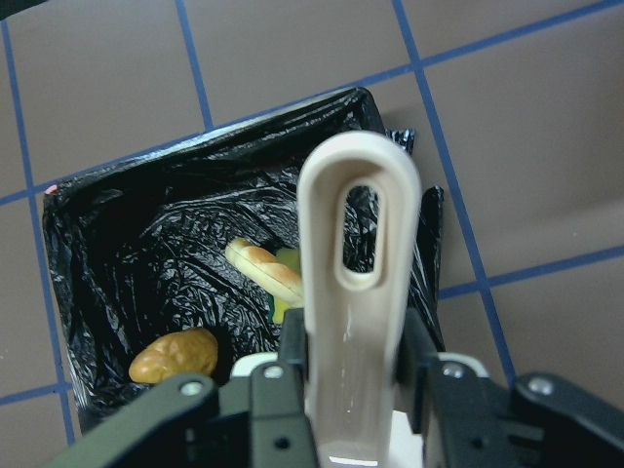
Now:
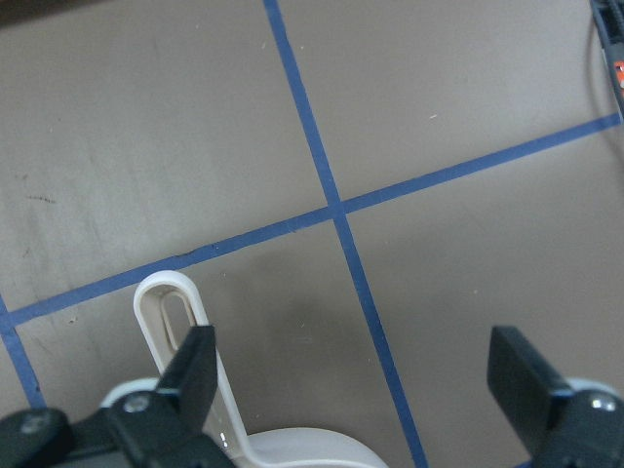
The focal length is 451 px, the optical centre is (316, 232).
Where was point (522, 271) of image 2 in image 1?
out of view
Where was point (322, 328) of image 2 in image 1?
out of view
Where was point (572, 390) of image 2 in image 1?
on the gripper
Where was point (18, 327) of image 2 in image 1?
out of view
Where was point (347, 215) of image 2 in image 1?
out of view
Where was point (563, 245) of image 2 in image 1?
out of view
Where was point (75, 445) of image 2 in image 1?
on the gripper
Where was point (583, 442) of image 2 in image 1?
on the gripper
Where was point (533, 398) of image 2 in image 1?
on the gripper
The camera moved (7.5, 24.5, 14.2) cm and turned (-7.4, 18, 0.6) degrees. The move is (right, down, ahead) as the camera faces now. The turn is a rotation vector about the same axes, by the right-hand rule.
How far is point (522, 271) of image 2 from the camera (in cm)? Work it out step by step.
Match in image 1: out of view, so can't triangulate
Estimated depth ≈ 34.1 cm
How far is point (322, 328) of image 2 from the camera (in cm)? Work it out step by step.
Match in image 1: out of view, so can't triangulate
Estimated depth ≈ 32.1 cm
